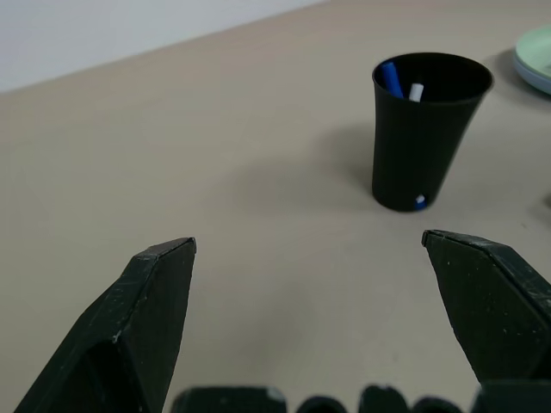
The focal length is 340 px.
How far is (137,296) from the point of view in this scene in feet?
0.22

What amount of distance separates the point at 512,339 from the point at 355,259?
20.4 centimetres

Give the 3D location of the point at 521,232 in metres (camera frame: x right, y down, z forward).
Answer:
(0.199, 0.019, 0.272)

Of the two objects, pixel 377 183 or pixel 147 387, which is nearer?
pixel 147 387

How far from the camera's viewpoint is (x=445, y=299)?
0.308ft

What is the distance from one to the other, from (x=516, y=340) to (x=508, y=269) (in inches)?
0.54

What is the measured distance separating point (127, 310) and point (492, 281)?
7.5 cm

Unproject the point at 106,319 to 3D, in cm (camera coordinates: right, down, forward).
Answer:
(-3.1, 2.0, 6.1)

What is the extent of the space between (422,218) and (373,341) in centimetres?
12.2

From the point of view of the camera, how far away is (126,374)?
0.06 meters

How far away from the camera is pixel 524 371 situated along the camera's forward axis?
0.209 feet

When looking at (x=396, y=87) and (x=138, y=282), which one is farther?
(x=396, y=87)

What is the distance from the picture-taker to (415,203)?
0.28m

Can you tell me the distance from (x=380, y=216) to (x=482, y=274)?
22.4cm

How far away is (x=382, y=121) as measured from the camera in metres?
0.25

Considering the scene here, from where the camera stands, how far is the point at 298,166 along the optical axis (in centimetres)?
34.9

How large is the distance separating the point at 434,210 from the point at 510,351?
244mm

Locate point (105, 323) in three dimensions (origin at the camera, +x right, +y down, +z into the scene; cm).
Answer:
(-3.1, 2.1, 6.1)

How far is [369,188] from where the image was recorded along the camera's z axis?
12.64 inches

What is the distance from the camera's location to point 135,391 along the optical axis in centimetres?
6.2

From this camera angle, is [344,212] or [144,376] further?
[344,212]
